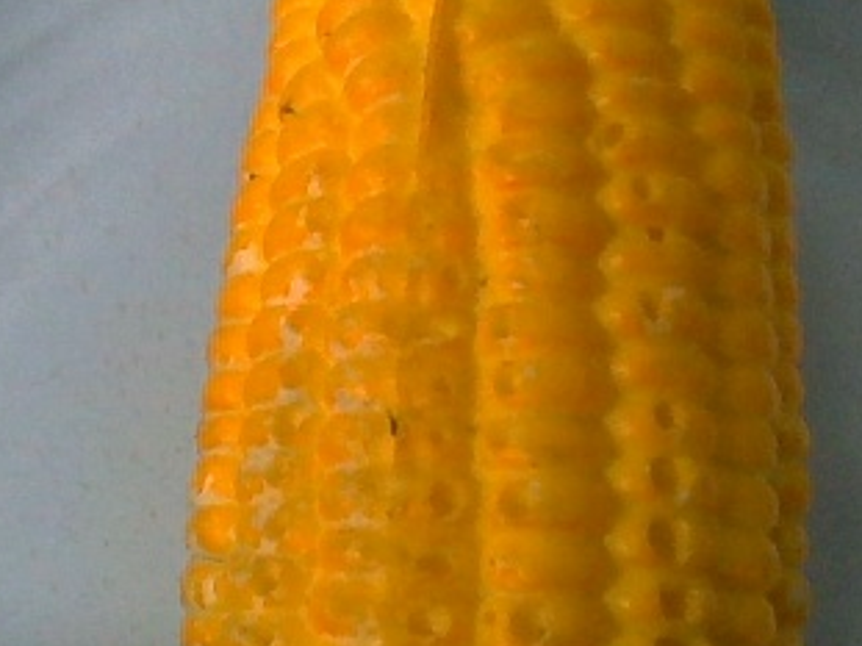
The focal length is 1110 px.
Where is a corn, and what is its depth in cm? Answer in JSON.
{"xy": [494, 589], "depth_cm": 6.8}
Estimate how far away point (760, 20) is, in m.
0.09
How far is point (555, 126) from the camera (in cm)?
7.4
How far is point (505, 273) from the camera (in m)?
0.07
